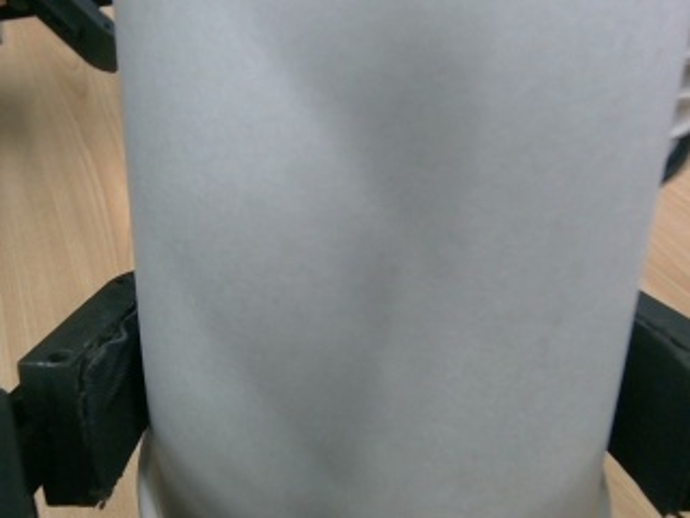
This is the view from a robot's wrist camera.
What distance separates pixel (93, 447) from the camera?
6.1 centimeters
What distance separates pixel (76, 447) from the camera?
6.0 centimeters
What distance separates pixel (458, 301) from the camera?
5.0 centimeters
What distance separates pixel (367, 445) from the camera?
5.6 centimeters
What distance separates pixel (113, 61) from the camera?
20.7 centimeters
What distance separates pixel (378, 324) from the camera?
5.1 centimeters
